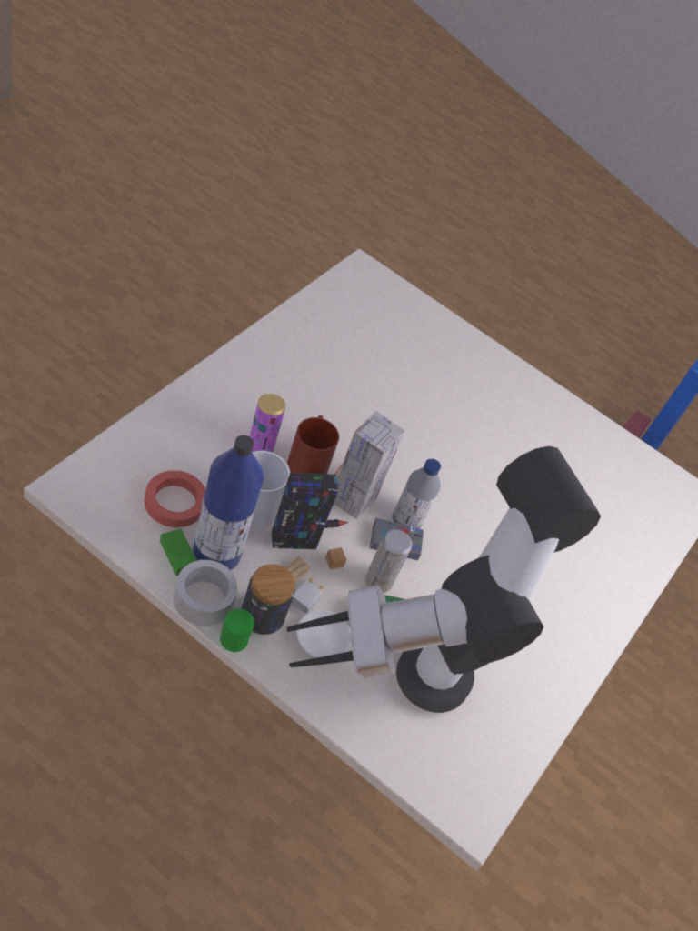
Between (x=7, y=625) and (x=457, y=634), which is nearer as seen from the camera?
(x=457, y=634)

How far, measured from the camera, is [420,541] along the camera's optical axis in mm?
1999

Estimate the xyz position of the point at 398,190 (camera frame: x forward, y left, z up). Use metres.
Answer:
(4.039, -0.188, 1.042)

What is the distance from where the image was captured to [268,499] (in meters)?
1.894

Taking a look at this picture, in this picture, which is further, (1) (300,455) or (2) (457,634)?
(1) (300,455)

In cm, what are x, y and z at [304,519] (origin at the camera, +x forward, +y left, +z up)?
(187.8, 7.8, -9.5)

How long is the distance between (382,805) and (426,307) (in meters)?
1.169

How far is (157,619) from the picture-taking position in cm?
267.2

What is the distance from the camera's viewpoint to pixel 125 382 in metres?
3.132

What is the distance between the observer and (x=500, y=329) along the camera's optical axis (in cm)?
367.5

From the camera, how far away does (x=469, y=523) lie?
208.4 centimetres

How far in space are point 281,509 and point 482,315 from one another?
78.93 inches

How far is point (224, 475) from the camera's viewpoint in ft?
5.561

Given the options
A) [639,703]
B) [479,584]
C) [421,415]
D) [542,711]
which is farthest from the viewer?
[639,703]

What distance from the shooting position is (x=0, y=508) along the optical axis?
2766mm

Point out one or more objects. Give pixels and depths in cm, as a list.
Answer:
- bowl [324, 635]: 184.6 cm
- bottle [418, 495]: 194.9 cm

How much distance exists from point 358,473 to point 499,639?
0.614 meters

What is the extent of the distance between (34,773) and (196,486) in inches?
34.27
